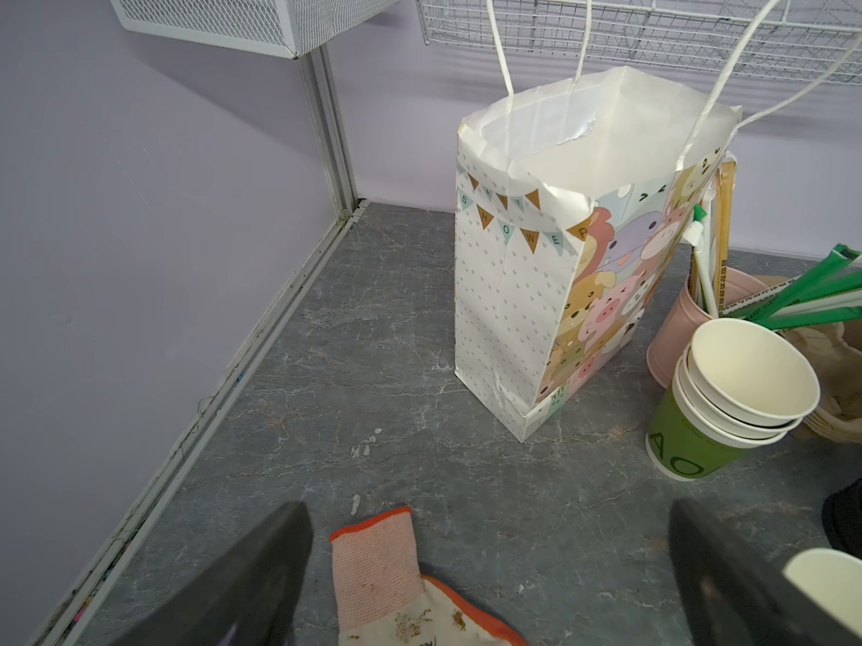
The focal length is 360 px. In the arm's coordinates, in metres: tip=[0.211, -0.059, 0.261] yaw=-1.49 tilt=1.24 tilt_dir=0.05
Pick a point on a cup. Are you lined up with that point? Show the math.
Cup: at (849, 588)
Going straight down, the gripper lands at: (458, 631)
Error right in the image ≈ 0.248 m
Error up in the image ≈ 0.013 m
Image right, in the arm's axes = (cos(yaw), sin(yaw)) = (cos(-1.49), sin(-1.49)) = (0.081, -0.997)
Image up, in the arm's axes = (-sin(yaw), cos(yaw)) = (0.997, 0.081)
Move = error right × image right + error up × image up = 0.248 × (0.081, -0.997) + 0.013 × (0.997, 0.081) = (0.033, -0.246) m
New position = tip + move = (0.211, -0.059) + (0.033, -0.246) = (0.244, -0.305) m
Length of the move = √(0.033² + (-0.246)²) = 0.248 m
Lined up (within 0.02 m)? 0.248 ≥ 0.02, so no
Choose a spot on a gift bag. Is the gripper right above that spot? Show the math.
Gift bag: at (588, 160)
Going straight down, the gripper lands at: (458, 631)
Error right in the image ≈ 0.122 m
Error up in the image ≈ 0.351 m
Image right, in the arm's axes = (cos(yaw), sin(yaw)) = (cos(-1.49), sin(-1.49)) = (0.081, -0.997)
Image up, in the arm's axes = (-sin(yaw), cos(yaw)) = (0.997, 0.081)
Move = error right × image right + error up × image up = 0.122 × (0.081, -0.997) + 0.351 × (0.997, 0.081) = (0.360, -0.093) m
New position = tip + move = (0.211, -0.059) + (0.360, -0.093) = (0.571, -0.152) m
Length of the move = √(0.360² + (-0.093)²) = 0.372 m
Lined up (within 0.02 m)? 0.372 ≥ 0.02, so no
